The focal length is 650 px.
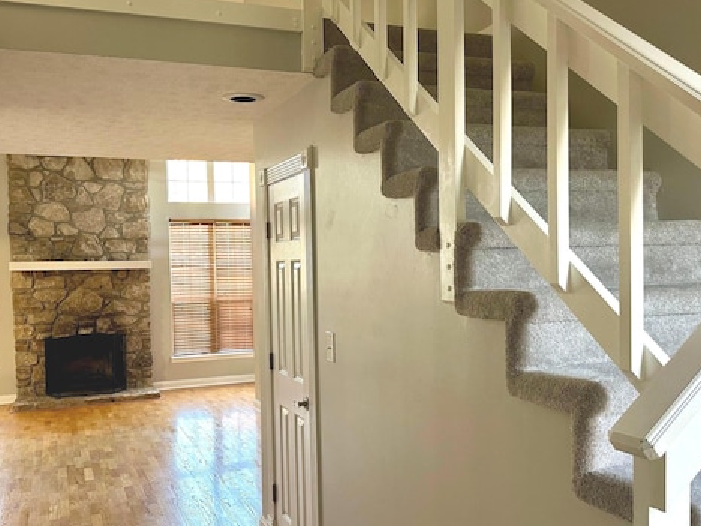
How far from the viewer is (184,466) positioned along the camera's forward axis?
16.6 feet

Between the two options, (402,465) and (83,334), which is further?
(83,334)

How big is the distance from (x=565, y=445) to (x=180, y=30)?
76.7 inches

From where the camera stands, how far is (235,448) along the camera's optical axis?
18.3 feet

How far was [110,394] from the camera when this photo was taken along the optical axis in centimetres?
745

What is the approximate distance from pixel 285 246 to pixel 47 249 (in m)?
5.18

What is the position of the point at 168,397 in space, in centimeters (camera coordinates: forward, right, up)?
(767, -220, -163)

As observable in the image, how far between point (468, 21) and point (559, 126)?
83.3 inches

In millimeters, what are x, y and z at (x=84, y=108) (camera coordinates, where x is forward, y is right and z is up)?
(3046, -1270, 737)

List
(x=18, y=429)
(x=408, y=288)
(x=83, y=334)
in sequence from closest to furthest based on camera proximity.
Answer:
1. (x=408, y=288)
2. (x=18, y=429)
3. (x=83, y=334)

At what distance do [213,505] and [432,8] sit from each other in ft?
10.9

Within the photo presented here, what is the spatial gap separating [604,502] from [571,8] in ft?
3.19

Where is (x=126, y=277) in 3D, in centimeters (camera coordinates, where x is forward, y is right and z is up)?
(781, -275, -18)

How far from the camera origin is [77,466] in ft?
16.5

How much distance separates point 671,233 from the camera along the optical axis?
6.44ft

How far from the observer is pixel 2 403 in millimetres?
7257

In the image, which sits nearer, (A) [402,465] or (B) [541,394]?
(B) [541,394]

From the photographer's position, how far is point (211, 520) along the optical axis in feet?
13.0

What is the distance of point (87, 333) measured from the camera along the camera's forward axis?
299 inches

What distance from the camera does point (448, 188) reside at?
1.77 m

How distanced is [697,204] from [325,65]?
1431 mm

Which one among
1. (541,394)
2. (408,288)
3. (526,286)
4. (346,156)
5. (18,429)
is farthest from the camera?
(18,429)

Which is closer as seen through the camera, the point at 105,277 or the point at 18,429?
the point at 18,429
